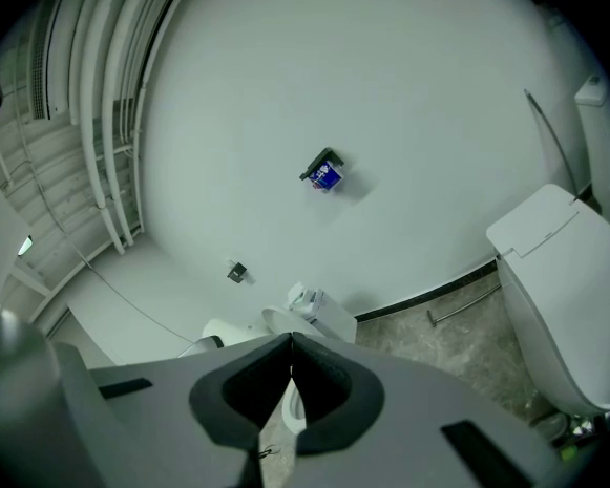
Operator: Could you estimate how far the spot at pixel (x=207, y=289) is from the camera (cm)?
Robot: 186.2
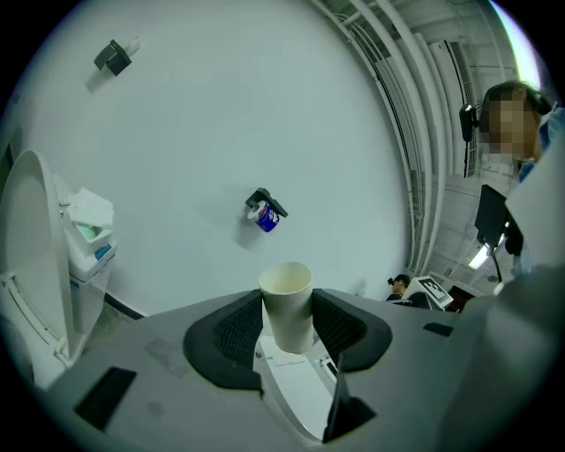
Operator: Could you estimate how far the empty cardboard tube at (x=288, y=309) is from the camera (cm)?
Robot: 9.8
